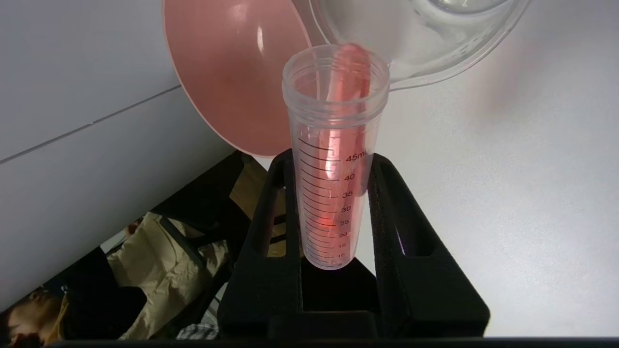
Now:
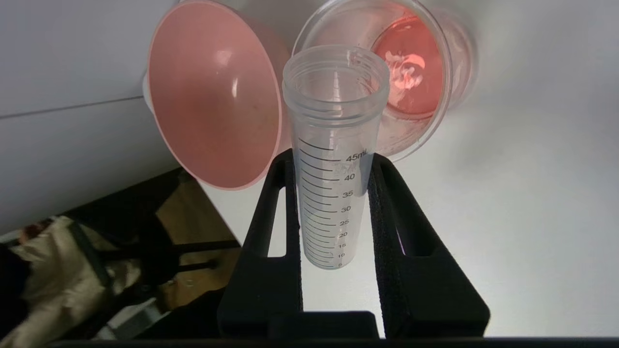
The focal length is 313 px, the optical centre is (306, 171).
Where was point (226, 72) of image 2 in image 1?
[247, 28]
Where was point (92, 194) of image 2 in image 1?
[165, 188]
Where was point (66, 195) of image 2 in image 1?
[143, 194]
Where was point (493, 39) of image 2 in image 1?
out of view
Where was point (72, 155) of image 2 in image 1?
[135, 155]
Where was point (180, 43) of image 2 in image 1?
[190, 7]
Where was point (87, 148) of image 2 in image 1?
[146, 146]
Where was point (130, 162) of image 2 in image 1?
[190, 151]
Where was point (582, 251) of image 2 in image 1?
out of view
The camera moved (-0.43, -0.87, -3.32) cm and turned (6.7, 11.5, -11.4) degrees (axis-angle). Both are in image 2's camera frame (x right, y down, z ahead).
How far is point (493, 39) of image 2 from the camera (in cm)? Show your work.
In image 1: out of view, so can't triangulate
Depth by eye ≈ 20.3 cm
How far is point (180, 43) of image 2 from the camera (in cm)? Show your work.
In image 1: (190, 7)
Lens distortion: small
Without the rotation = (190, 7) rotated by (-6.7, -11.5, 11.4) degrees = (156, 13)
Disparity in y = 13 − 43 = -30 px
Pixels from centre = 13 − 171 = -158 px
Depth = (focal length × move down − pixels from centre × move ahead) ÷ disparity = (313 × (-0.87) − (-158) × (-3.32)) ÷ (-30) = (-272.31 − 524.56) ÷ (-30) = -796.87 ÷ (-30) = 26.6 cm
